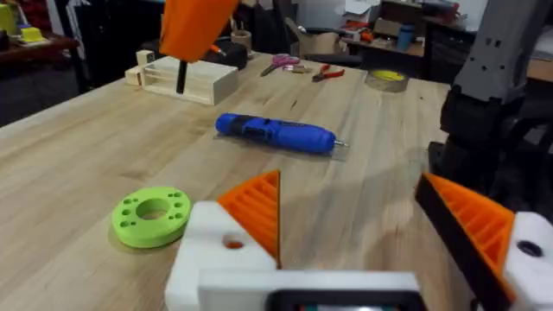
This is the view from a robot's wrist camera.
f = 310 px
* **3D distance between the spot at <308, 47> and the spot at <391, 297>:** 68.2 inches
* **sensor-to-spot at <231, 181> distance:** 17.8 inches
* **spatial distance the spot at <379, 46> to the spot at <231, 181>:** 74.9 inches
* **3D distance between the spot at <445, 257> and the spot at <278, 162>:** 10.1 inches
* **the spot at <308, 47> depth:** 66.9 inches
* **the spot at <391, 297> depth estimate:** 3.9 inches
